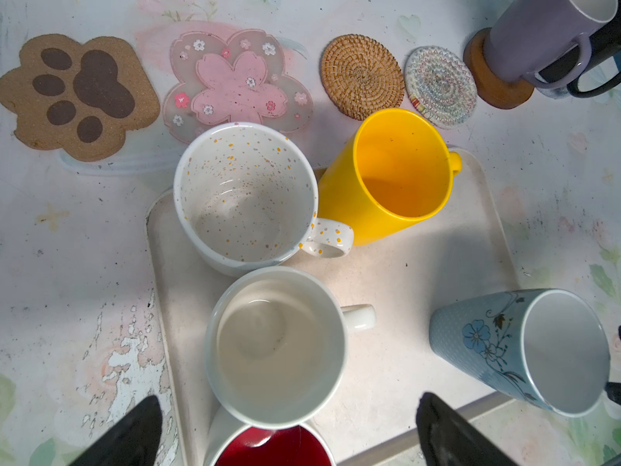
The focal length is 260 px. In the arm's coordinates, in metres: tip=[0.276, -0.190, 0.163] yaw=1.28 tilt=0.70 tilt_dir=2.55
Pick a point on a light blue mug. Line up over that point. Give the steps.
Light blue mug: pixel (560, 356)
Spot straight below the gripper: (250, 339)
Error right in the image ≈ 0.236 m
Error up in the image ≈ -0.010 m
Image right, in the arm's axes = (cos(yaw), sin(yaw)) = (cos(1.28), sin(1.28)) = (0.287, 0.958)
Image up, in the arm's axes = (-sin(yaw), cos(yaw)) = (-0.958, 0.287)
Move = error right * image right + error up * image up = 0.236 * (0.287, 0.958) + (-0.010) * (-0.958, 0.287) = (0.077, 0.223) m
New position = tip + move = (0.276, -0.190) + (0.077, 0.223) = (0.353, 0.033) m
Distance to move = sqrt(0.077^2 + 0.223^2) = 0.236 m
Lined up to begin with (within 0.02 m)? 0.236 >= 0.02, so no
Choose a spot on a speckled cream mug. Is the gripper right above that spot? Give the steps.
Speckled cream mug: pixel (244, 178)
Spot straight below the gripper: (250, 339)
Error right in the image ≈ -0.011 m
Error up in the image ≈ 0.132 m
Image right, in the arm's axes = (cos(yaw), sin(yaw)) = (cos(1.28), sin(1.28)) = (0.287, 0.958)
Image up, in the arm's axes = (-sin(yaw), cos(yaw)) = (-0.958, 0.287)
Move = error right * image right + error up * image up = -0.011 * (0.287, 0.958) + 0.132 * (-0.958, 0.287) = (-0.130, 0.027) m
New position = tip + move = (0.276, -0.190) + (-0.130, 0.027) = (0.146, -0.163) m
Distance to move = sqrt((-0.130)^2 + 0.027^2) = 0.133 m
Lined up (within 0.02 m)? 0.133 >= 0.02, so no
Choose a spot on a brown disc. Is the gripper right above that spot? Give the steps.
Brown disc: pixel (361, 72)
Spot straight below the gripper: (250, 339)
Error right in the image ≈ 0.122 m
Error up in the image ≈ 0.282 m
Image right, in the arm's axes = (cos(yaw), sin(yaw)) = (cos(1.28), sin(1.28)) = (0.287, 0.958)
Image up, in the arm's axes = (-sin(yaw), cos(yaw)) = (-0.958, 0.287)
Move = error right * image right + error up * image up = 0.122 * (0.287, 0.958) + 0.282 * (-0.958, 0.287) = (-0.235, 0.198) m
New position = tip + move = (0.276, -0.190) + (-0.235, 0.198) = (0.041, 0.008) m
Distance to move = sqrt((-0.235)^2 + 0.198^2) = 0.307 m
Lined up (within 0.02 m)? 0.307 >= 0.02, so no
